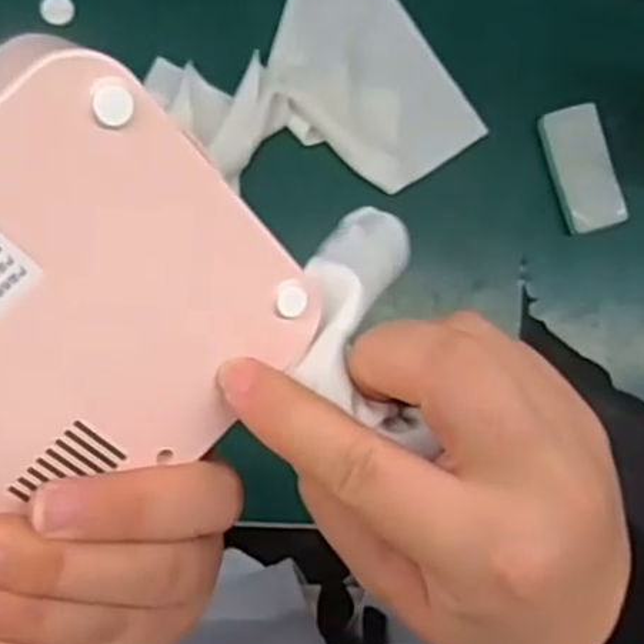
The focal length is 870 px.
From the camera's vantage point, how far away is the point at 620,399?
628mm

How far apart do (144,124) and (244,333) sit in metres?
0.059

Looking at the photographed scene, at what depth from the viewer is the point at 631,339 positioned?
62.3 cm

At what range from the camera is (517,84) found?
25.04 inches

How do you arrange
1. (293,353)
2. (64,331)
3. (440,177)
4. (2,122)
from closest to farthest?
(2,122) < (64,331) < (293,353) < (440,177)

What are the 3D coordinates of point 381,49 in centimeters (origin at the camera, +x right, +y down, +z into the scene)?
(4.3, -19.1, 61.8)

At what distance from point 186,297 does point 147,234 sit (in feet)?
0.063

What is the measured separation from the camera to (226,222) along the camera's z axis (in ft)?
0.704

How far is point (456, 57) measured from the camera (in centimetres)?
64.8

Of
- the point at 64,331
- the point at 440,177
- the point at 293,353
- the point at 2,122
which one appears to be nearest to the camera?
the point at 2,122

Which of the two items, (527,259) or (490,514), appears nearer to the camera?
(490,514)

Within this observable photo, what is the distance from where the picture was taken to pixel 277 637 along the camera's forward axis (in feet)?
1.065

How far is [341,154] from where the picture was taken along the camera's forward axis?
61.2 cm

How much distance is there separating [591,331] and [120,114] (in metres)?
0.492

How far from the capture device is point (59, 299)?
0.204 metres

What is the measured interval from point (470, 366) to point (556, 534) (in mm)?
48

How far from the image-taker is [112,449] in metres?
0.225

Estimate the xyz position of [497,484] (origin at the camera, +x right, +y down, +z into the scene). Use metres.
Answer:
(0.042, 0.039, 0.203)

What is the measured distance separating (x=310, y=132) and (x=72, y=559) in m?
0.445

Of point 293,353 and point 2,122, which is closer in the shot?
point 2,122

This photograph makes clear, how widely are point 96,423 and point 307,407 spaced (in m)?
0.053

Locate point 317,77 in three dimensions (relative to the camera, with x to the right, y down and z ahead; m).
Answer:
(-0.002, -0.169, 0.612)

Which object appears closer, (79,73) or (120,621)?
(79,73)
